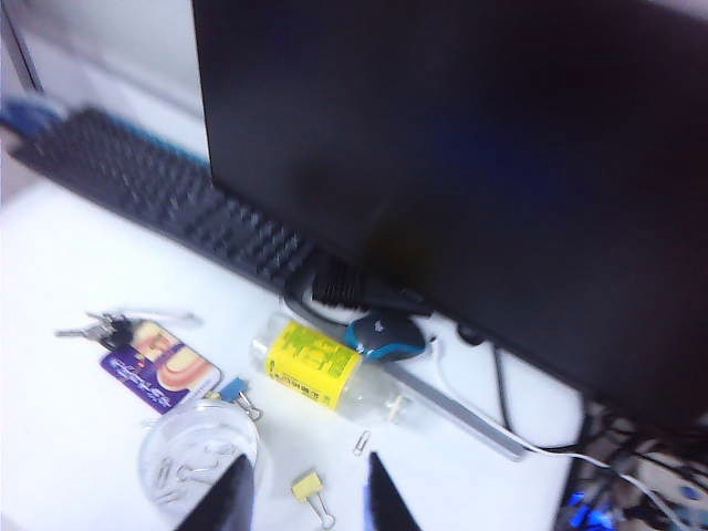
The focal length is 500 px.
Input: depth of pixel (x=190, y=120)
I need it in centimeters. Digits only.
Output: 68.5
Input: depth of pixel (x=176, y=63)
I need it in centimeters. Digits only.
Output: 63.2
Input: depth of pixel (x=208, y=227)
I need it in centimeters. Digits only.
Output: 63.1
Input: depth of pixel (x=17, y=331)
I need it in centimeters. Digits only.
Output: 53.7
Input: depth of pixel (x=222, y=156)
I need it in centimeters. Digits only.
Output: 55.1
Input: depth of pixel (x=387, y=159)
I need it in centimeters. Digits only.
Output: 42.4
